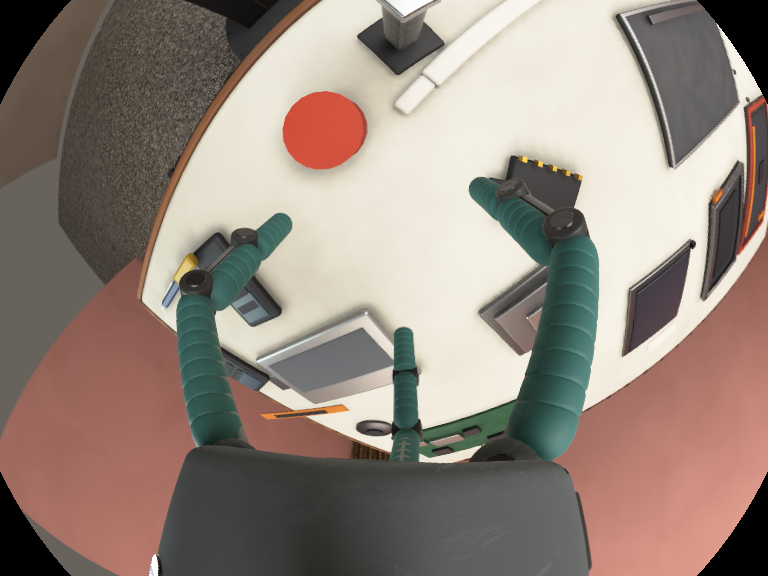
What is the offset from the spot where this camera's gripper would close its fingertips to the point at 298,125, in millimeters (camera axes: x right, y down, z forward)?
(-70, -107, 1)

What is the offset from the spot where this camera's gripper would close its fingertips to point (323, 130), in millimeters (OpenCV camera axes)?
(-49, -101, 4)

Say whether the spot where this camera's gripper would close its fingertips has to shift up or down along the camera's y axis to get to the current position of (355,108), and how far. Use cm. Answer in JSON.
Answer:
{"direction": "up", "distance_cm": 11.4}

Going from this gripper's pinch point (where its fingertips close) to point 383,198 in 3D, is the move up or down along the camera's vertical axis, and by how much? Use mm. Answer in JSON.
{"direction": "up", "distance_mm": 67}

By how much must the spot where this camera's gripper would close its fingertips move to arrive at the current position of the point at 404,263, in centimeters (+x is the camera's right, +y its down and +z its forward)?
(2.1, -0.6, 12.0)

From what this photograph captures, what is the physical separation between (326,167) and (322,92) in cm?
6.3

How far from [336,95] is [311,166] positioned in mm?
62

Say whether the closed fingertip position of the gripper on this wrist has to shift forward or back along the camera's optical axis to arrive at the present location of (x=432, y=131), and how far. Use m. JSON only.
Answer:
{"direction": "forward", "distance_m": 0.036}

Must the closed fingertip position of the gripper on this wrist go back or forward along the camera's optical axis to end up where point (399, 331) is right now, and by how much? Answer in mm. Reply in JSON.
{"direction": "forward", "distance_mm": 32}

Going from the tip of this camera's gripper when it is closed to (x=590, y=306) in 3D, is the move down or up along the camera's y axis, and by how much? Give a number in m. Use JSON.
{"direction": "down", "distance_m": 0.026}

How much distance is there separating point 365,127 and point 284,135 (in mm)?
71

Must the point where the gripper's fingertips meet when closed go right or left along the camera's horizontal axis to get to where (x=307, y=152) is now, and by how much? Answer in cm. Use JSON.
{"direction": "left", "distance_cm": 6.4}

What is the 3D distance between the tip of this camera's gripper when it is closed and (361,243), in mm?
114

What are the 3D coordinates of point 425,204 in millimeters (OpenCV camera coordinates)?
(41, -83, 245)

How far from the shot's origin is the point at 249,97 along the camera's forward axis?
177mm

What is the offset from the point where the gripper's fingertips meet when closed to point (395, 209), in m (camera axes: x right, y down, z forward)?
(0.009, -0.057, 0.084)

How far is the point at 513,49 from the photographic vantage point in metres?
0.142

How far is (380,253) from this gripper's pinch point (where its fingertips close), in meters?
0.115

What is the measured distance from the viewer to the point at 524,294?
0.949 ft

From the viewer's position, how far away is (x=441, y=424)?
1.745 ft
